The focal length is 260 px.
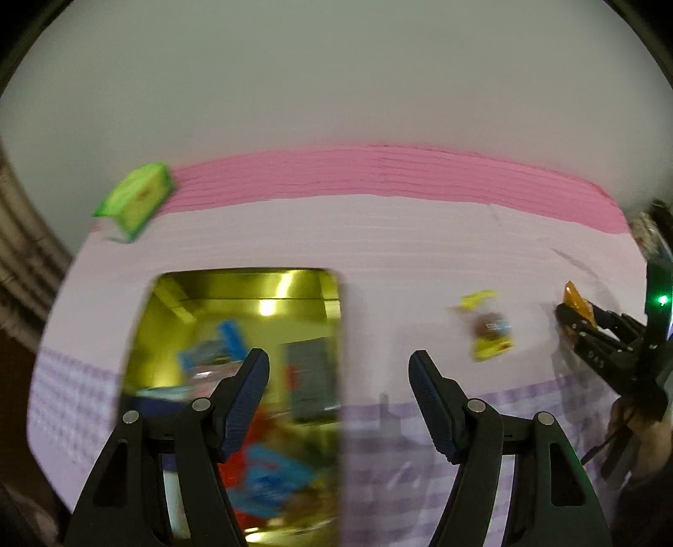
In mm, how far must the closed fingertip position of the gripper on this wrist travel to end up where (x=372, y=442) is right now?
99

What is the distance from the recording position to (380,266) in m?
0.264

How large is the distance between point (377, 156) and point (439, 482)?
432mm

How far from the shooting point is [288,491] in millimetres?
118

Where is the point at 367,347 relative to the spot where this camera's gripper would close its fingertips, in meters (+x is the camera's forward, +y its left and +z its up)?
(0.086, -0.026, -0.019)

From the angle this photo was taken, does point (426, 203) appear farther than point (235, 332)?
Yes

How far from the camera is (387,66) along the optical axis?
0.926 ft

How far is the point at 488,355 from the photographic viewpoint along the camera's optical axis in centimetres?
19.9

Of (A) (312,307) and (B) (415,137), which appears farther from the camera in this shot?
(B) (415,137)

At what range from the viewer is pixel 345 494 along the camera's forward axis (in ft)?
0.485

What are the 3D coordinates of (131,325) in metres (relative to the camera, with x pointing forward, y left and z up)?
(0.231, 0.242, -0.049)

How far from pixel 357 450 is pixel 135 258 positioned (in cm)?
37.1

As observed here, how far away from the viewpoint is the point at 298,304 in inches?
9.52

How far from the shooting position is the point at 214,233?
0.998ft

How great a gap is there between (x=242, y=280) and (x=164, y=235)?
205 millimetres

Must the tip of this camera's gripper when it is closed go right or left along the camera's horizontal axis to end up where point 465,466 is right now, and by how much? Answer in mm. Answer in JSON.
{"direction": "right", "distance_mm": 33}

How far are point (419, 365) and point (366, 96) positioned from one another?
0.402m

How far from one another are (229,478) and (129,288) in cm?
27.2

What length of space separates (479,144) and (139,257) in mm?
596

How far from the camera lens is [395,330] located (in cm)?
22.4

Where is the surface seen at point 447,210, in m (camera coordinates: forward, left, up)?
(0.312, -0.146, 0.099)

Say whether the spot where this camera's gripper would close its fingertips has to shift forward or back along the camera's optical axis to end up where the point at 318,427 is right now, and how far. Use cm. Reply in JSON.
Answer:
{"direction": "forward", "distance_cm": 4.8}

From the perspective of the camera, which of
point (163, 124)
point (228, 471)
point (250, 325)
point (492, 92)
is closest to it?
point (228, 471)

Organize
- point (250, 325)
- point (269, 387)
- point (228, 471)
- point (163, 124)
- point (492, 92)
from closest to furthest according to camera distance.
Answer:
point (228, 471) → point (269, 387) → point (250, 325) → point (492, 92) → point (163, 124)

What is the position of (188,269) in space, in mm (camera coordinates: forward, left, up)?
(273, 178, 19)

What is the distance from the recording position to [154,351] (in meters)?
0.188

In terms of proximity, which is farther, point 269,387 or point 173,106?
point 173,106
